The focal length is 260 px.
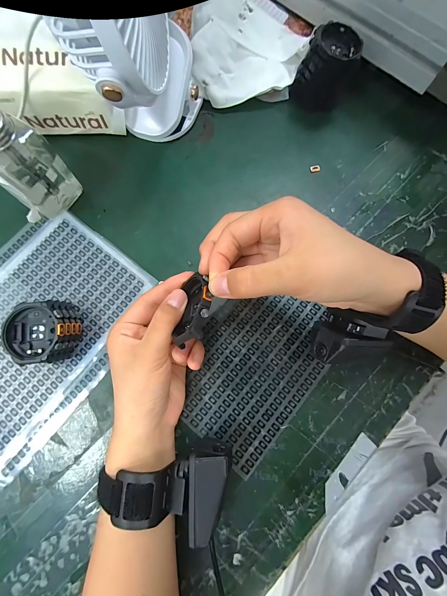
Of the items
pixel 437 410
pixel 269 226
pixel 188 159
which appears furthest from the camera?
pixel 437 410

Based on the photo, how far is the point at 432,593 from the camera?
0.22m

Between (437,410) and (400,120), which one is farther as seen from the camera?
(437,410)

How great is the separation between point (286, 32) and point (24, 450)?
539mm

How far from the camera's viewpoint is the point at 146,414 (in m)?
0.19

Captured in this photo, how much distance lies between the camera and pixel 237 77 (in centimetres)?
31.9

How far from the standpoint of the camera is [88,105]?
28.2cm

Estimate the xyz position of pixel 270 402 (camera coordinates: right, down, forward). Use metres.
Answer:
(0.045, 0.100, 0.248)

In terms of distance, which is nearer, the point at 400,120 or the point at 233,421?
the point at 233,421

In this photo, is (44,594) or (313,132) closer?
(44,594)

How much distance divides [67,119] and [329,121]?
0.31 metres

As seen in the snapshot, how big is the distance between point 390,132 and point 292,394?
1.119ft

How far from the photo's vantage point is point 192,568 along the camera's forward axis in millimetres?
220

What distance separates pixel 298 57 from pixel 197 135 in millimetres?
151

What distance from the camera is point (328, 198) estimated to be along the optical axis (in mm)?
301

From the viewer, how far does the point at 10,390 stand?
0.25m

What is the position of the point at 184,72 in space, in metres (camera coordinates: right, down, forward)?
(-0.043, -0.250, 0.290)

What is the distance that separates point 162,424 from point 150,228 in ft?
0.66

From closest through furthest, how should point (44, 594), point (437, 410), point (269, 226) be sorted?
point (269, 226)
point (44, 594)
point (437, 410)

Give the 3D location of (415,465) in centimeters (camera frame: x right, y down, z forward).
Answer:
(27.2, 23.7, 36.7)

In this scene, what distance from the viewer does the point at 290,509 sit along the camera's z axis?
22.8cm

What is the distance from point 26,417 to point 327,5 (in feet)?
1.79

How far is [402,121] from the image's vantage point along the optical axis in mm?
330
